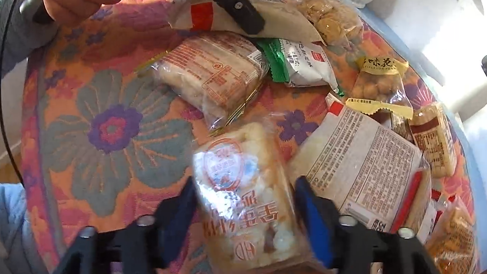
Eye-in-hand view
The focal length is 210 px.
For a 3.6 cm opening, is the red round stamp narrow enough?
=> Yes.
